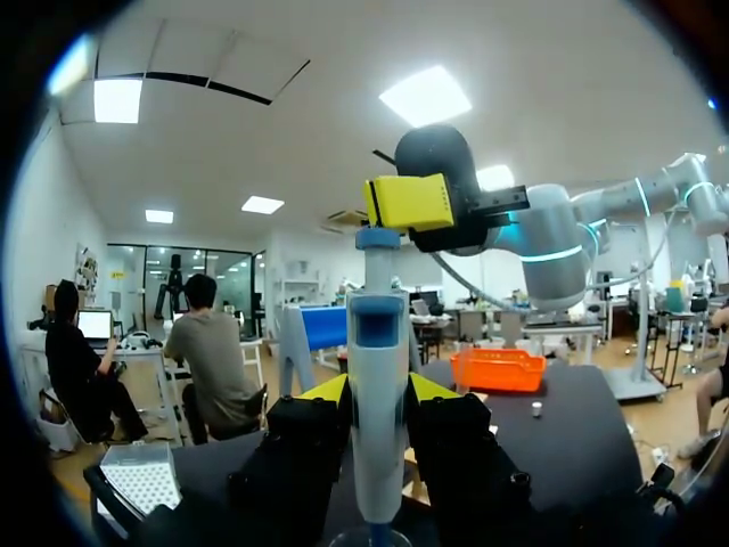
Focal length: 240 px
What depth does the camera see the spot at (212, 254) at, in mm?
4830mm
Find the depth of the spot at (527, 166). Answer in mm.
2455mm
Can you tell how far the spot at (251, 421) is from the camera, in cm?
98.8cm
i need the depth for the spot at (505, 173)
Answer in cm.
265.7cm
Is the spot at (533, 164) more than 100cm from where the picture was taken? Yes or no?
yes
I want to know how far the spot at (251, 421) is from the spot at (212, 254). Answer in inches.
206.8in
